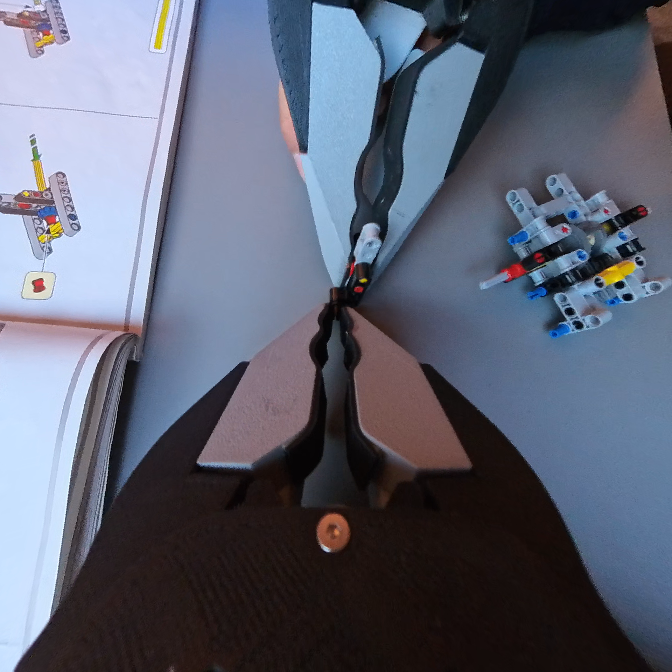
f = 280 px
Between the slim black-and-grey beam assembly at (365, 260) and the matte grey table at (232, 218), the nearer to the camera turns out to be the slim black-and-grey beam assembly.
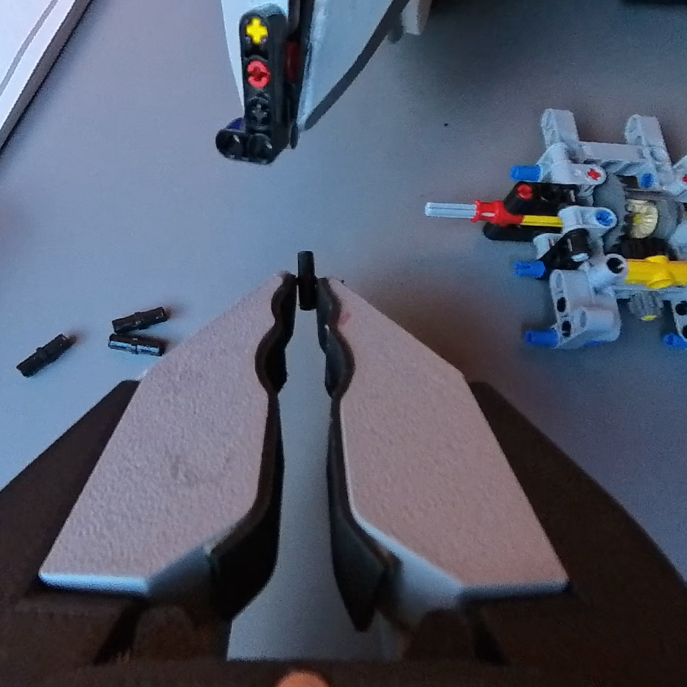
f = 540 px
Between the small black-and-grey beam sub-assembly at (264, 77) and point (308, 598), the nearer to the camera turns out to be the small black-and-grey beam sub-assembly at (264, 77).
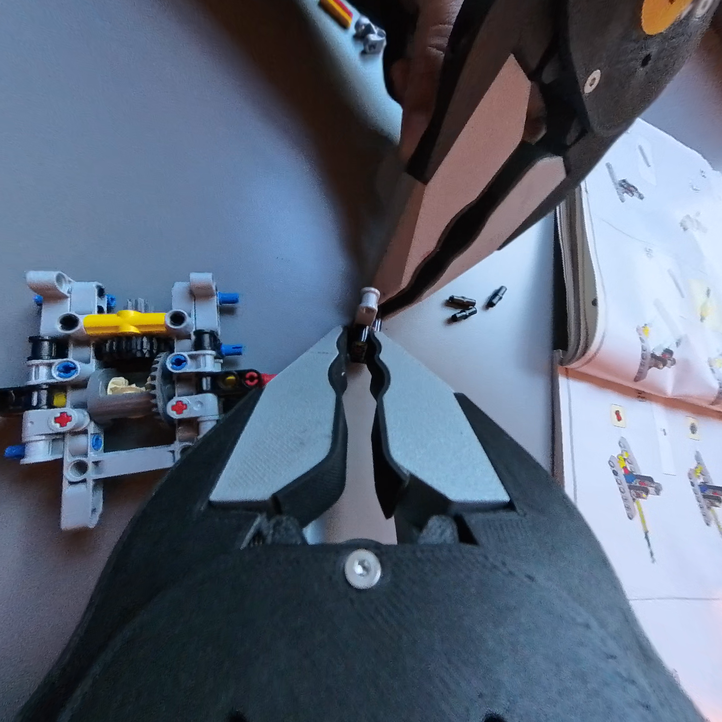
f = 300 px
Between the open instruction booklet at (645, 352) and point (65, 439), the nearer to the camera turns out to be point (65, 439).
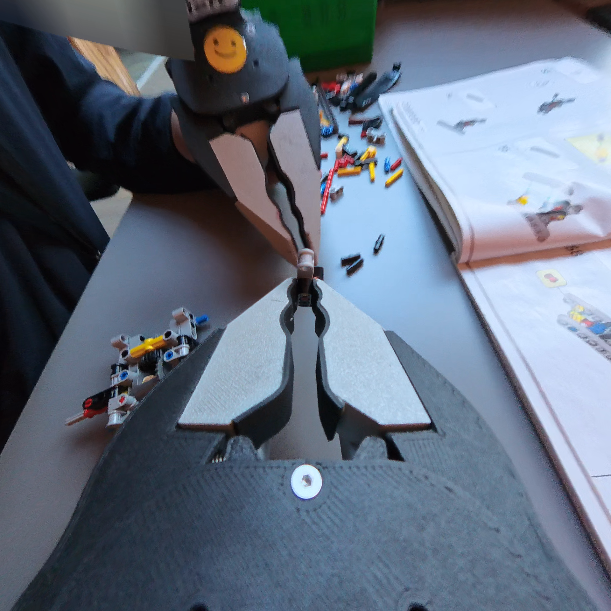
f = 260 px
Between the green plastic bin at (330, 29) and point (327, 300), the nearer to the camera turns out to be point (327, 300).
